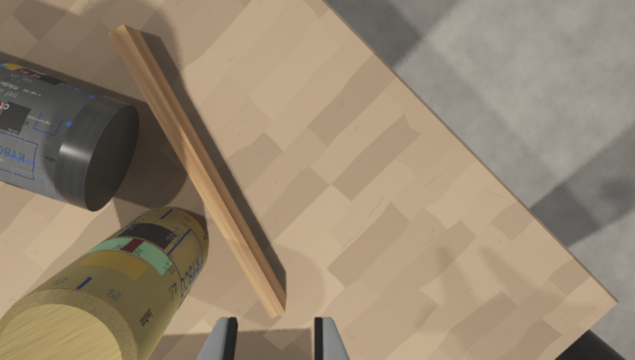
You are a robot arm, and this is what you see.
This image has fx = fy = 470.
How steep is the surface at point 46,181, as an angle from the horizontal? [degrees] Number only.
30
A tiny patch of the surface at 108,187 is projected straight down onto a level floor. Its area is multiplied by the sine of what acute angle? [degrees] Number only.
0
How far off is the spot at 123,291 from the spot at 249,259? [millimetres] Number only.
103
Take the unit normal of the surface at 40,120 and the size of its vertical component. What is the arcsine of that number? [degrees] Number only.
65
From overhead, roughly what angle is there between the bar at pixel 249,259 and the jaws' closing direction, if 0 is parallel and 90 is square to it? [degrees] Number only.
63
